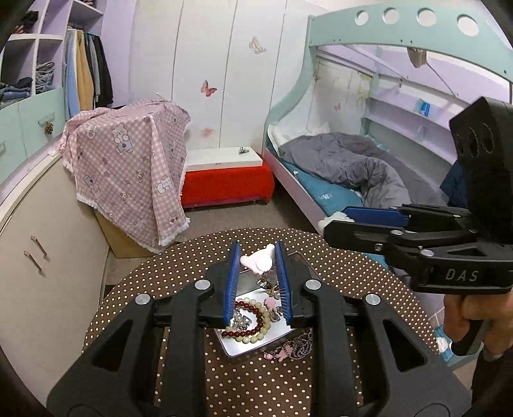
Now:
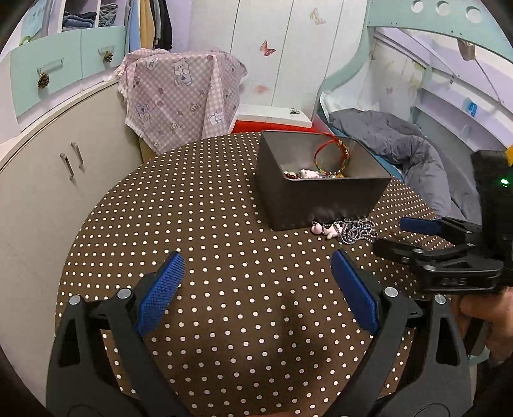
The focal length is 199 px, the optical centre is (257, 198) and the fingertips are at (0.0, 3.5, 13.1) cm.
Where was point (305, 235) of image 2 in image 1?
[259, 362]
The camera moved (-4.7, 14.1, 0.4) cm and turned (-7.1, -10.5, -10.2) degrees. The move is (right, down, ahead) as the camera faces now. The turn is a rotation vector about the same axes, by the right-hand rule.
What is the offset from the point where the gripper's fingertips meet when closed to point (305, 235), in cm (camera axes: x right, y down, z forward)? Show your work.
Match in image 1: (259, 362)
Lens distortion: too large to triangulate
Depth ~ 20.3 cm
Right of the camera ~ 5.0 cm
Down from the camera ~ 3.9 cm
Offset = (right, down, depth) - fingertips = (5.0, 3.9, 20.3) - (0.0, 3.5, 13.1) = (5.0, 0.4, 7.2) cm
Between the fingers? no
